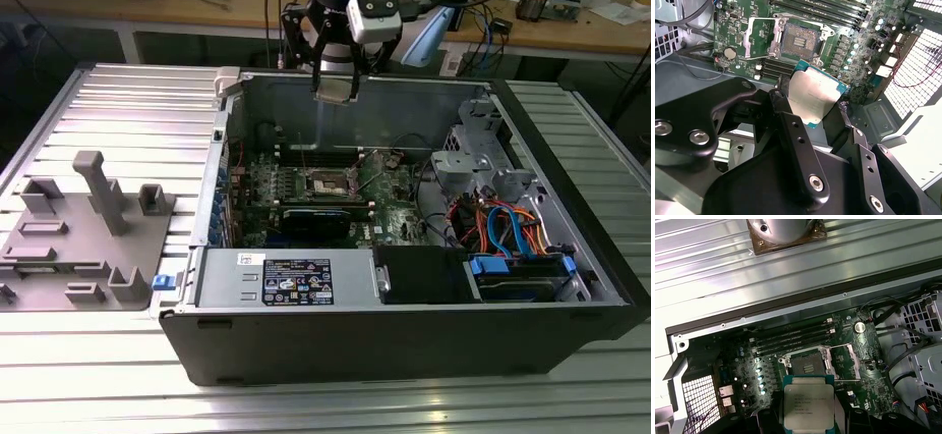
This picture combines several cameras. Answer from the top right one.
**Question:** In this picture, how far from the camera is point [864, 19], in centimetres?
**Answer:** 27.1 centimetres

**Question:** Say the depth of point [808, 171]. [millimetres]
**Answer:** 64 millimetres

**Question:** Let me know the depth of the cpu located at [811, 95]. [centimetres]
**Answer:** 14.2 centimetres

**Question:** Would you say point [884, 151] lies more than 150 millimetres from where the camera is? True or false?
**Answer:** False

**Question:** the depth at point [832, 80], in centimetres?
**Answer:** 14.0 centimetres

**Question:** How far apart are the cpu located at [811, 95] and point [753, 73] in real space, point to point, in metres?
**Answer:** 0.225 metres

